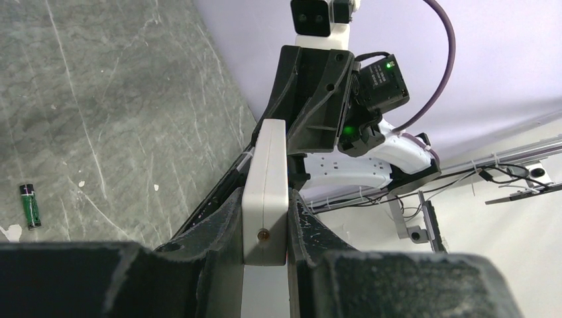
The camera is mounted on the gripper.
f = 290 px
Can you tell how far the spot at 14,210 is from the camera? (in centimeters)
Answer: 26.8
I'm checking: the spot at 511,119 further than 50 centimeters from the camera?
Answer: yes
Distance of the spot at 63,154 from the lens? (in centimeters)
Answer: 32.2
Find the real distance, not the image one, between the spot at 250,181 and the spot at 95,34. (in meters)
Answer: 0.424
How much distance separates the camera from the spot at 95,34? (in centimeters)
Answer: 41.0
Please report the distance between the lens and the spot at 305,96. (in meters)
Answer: 0.297
